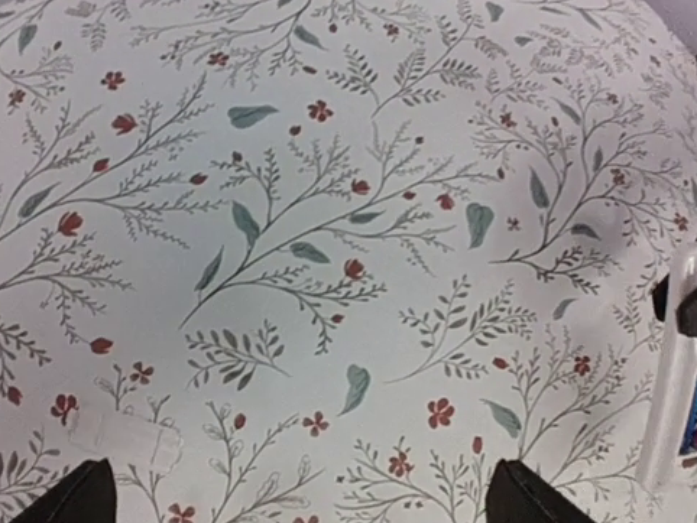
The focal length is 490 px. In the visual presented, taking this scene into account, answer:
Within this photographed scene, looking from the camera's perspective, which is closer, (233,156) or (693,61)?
(233,156)

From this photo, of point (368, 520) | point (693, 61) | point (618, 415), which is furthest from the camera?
point (693, 61)

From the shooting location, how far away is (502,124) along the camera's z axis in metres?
0.344

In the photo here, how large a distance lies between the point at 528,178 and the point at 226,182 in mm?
206

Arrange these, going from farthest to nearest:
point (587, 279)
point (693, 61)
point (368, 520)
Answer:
point (693, 61) → point (587, 279) → point (368, 520)

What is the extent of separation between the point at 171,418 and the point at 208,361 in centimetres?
3.5

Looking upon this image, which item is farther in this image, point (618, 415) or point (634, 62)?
point (634, 62)

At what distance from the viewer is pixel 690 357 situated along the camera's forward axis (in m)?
0.190

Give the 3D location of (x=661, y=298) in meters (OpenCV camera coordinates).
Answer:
(0.150, 0.019, 0.204)

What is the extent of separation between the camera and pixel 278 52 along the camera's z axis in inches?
12.78

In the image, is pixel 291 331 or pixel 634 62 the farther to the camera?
pixel 634 62

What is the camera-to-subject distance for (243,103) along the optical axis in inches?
11.91

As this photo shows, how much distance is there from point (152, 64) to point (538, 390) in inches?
12.87

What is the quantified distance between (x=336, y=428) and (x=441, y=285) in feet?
0.337

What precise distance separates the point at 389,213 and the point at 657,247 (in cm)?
22.6

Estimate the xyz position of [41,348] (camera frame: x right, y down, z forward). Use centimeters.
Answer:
(-16.1, 4.8, 22.3)

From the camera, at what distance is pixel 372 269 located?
0.922 ft

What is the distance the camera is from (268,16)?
0.337 metres

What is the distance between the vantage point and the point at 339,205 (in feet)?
0.953

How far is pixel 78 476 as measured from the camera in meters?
0.079

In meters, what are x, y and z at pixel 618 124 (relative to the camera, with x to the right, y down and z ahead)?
(0.239, -0.116, 0.380)

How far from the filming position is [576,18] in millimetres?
429

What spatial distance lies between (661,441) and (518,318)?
11.6cm
